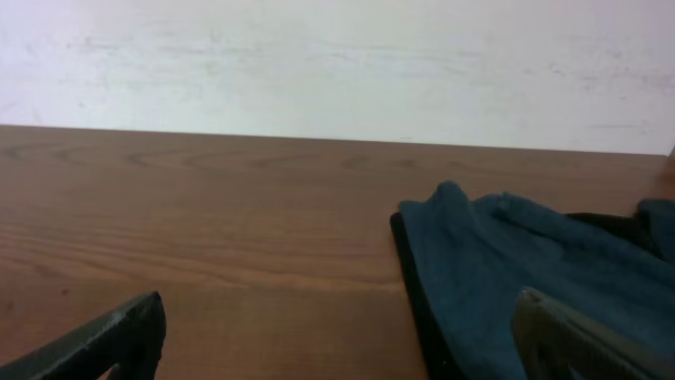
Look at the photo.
depth of pixel column 458, row 187
Measure in inches. Number only. -> 15.9
So which is further, pixel column 429, row 15 or pixel column 94, row 101? -> pixel column 94, row 101
How far is pixel column 546, row 115 from where the picture was taken? Measure in inches. Number only. -> 22.8
If you measured straight from pixel column 127, row 369 to pixel column 458, row 187 with a ruler, what would you get? Measure in inches. Number only. -> 14.7
